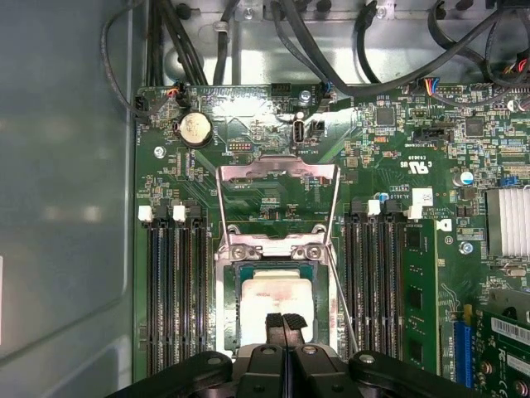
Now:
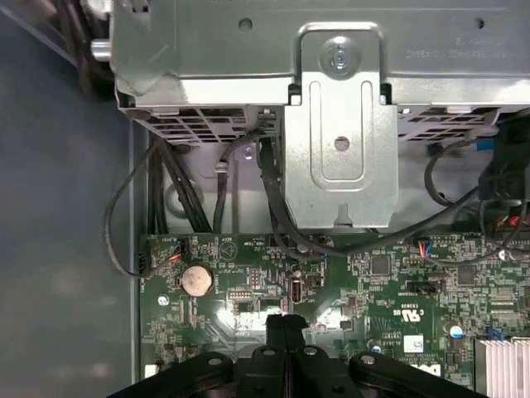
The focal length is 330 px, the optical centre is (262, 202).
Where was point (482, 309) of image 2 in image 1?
[492, 161]
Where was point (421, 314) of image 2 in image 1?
[429, 166]
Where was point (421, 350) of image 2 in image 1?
[430, 203]
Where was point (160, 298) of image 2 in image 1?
[156, 151]
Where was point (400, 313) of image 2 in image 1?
[407, 164]
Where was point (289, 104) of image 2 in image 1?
out of view
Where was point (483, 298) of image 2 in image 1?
[493, 150]
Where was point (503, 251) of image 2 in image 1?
[511, 102]
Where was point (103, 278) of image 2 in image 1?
[97, 87]
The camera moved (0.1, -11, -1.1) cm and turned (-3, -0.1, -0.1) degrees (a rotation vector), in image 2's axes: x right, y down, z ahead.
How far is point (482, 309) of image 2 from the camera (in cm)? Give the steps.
In image 1: (492, 161)
Lens distortion: small
With the camera's turn undone = (492, 161) rotated by (3, 0.1, 0.1) degrees = (495, 144)
Disparity in y = 144 - 309 = -165 px
Pixels from centre = 144 - 202 = -58 px
Depth = (focal length × move down - pixels from centre × move ahead) / disparity = (330 × (-11) - (-58) × (-1.1)) / (-165) = (-3630 - 63.8) / (-165) = -3693.8 / (-165) = 22.4 cm
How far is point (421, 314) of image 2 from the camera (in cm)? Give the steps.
In image 1: (429, 166)
Lens distortion: small
With the camera's turn undone = (429, 166) rotated by (3, 0.1, 0.1) degrees = (431, 149)
Disparity in y = 149 - 314 = -165 px
Pixels from centre = 149 - 202 = -53 px
Depth = (focal length × move down - pixels from centre × move ahead) / disparity = (330 × (-11) - (-53) × (-1.1)) / (-165) = (-3630 - 58.3) / (-165) = -3688.3 / (-165) = 22.4 cm
